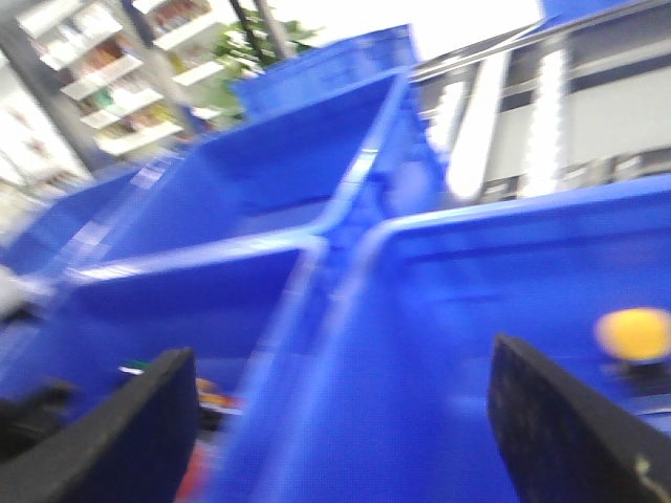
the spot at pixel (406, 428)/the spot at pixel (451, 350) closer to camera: The spot at pixel (406, 428).
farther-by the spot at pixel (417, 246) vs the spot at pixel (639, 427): 291 mm.
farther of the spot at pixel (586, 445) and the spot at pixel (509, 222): The spot at pixel (509, 222).
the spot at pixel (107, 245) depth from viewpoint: 665 mm.
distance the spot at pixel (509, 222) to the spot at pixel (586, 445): 262 mm.
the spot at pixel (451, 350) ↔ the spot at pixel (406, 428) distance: 91 mm.
